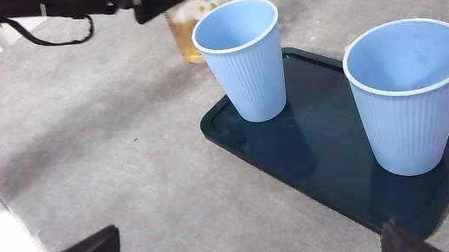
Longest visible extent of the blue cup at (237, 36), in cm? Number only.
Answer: 12.0
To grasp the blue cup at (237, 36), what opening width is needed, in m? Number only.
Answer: 0.072
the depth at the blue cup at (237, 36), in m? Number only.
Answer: 0.406
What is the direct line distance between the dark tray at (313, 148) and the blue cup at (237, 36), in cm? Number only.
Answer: 14.1
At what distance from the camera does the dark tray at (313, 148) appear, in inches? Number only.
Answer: 15.0
